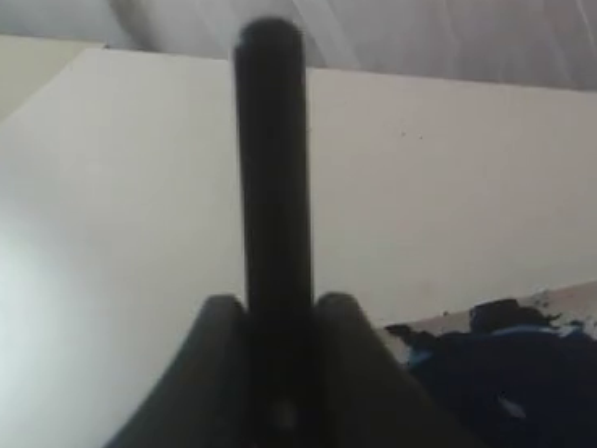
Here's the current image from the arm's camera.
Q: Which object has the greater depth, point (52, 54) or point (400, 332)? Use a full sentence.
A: In this photo, of point (52, 54) and point (400, 332), the more distant one is point (52, 54).
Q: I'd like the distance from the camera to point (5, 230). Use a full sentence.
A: The camera is separated from point (5, 230) by 913 millimeters.
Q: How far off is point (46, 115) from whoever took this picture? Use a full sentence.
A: The distance between the lens and point (46, 115) is 1114 millimeters.
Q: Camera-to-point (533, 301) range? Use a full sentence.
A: By my estimate, point (533, 301) is 506 millimeters from the camera.
